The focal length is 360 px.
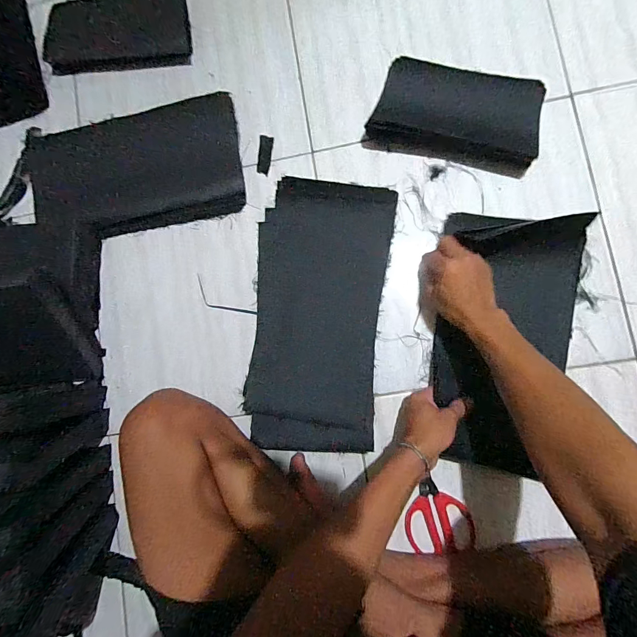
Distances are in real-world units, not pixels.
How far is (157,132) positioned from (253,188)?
0.20 m

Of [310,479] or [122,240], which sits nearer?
[310,479]

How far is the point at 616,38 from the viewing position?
0.53 metres

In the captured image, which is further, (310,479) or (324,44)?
(324,44)

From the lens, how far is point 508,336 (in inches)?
15.84

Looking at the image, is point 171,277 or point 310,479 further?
point 171,277

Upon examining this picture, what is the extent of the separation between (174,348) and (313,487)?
29.9cm

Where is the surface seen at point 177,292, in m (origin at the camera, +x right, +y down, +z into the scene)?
(-0.228, -0.042, 0.579)

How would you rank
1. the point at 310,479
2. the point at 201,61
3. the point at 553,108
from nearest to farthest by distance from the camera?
the point at 310,479 < the point at 553,108 < the point at 201,61

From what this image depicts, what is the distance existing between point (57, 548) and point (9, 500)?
0.324 feet

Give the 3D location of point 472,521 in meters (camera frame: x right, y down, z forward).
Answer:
(0.213, 0.282, 0.499)

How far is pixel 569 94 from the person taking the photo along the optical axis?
0.53 m

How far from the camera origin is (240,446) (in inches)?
17.88

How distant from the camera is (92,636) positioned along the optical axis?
1.734 ft

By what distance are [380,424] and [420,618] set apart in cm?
22.4

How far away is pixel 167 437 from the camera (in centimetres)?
40.7

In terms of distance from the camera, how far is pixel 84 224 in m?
0.57

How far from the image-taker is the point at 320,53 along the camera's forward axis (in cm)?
58.5

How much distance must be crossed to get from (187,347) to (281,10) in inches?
22.81

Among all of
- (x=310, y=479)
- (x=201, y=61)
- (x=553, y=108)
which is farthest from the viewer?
(x=201, y=61)

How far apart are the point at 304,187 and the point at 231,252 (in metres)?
0.15

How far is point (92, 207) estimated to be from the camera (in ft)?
1.90

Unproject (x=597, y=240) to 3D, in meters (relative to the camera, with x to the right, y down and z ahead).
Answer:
(0.393, -0.111, 0.506)
